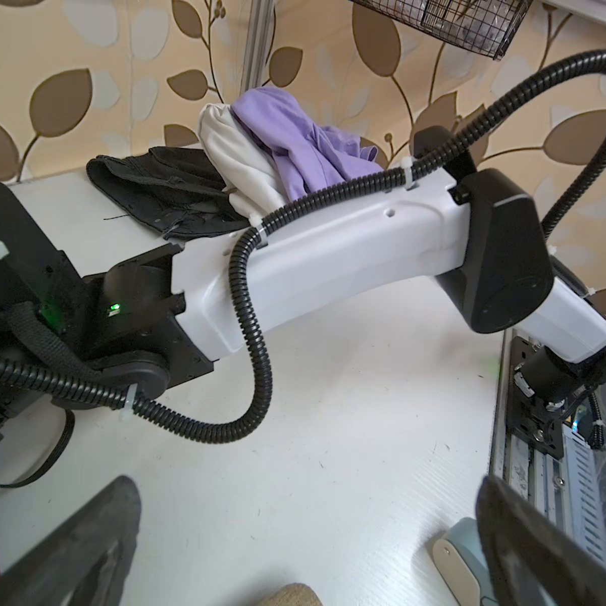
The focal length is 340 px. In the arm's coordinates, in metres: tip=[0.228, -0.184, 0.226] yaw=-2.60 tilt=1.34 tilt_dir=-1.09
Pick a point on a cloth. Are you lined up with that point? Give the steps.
Cloth: at (245, 165)
Going straight down, the gripper lands: below the image
Error right in the image ≈ -0.061 m
Error up in the image ≈ 0.395 m
Image right, in the arm's axes = (cos(yaw), sin(yaw)) = (cos(-2.60), sin(-2.60)) = (-0.857, -0.516)
Image up, in the arm's axes = (-sin(yaw), cos(yaw)) = (0.516, -0.857)
Move = error right × image right + error up × image up = -0.061 × (-0.857, -0.516) + 0.395 × (0.516, -0.857) = (0.256, -0.307) m
Target = tip + move = (0.228, -0.184) + (0.256, -0.307) = (0.484, -0.491) m
Distance to move = √(0.256² + (-0.307)²) = 0.400 m
Lined up (within 0.02 m)? 0.400 ≥ 0.02, so no
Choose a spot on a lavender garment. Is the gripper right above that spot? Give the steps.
Lavender garment: at (318, 156)
Going straight down, the gripper lands: below the image
Error right in the image ≈ 0.027 m
Error up in the image ≈ 0.400 m
Image right, in the arm's axes = (cos(yaw), sin(yaw)) = (cos(-2.60), sin(-2.60)) = (-0.857, -0.516)
Image up, in the arm's axes = (-sin(yaw), cos(yaw)) = (0.516, -0.857)
Move = error right × image right + error up × image up = 0.027 × (-0.857, -0.516) + 0.400 × (0.516, -0.857) = (0.183, -0.357) m
Target = tip + move = (0.228, -0.184) + (0.183, -0.357) = (0.411, -0.541) m
Distance to move = √(0.183² + (-0.357)²) = 0.401 m
Lined up (within 0.02 m)? 0.401 ≥ 0.02, so no
